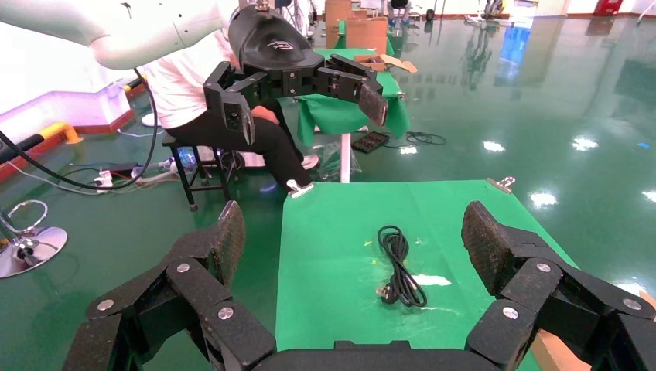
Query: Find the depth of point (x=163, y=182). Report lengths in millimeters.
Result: ~2127 millimeters
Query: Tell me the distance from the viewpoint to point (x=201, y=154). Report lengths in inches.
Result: ~79.0 inches
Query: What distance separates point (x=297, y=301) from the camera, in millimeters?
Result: ~618 millimeters
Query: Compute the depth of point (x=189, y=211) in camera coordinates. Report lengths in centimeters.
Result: ~188.3 centimeters
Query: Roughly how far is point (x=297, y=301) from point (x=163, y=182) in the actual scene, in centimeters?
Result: ~182.5 centimeters
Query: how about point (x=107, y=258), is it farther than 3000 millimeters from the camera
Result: no
